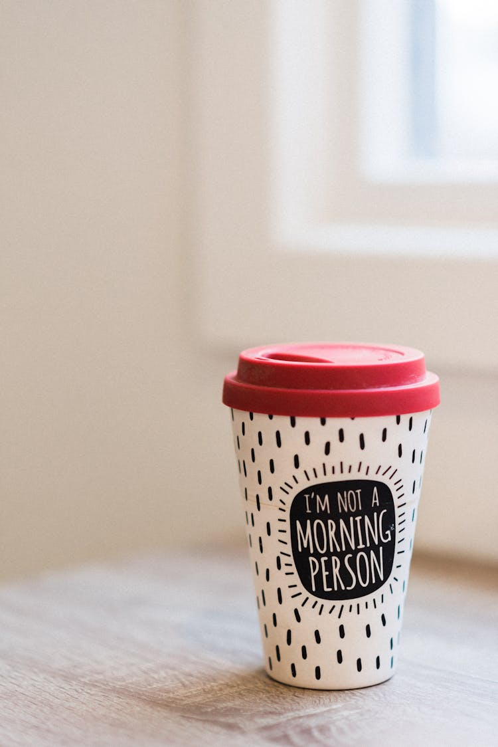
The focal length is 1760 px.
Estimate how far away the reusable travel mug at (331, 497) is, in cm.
75.3
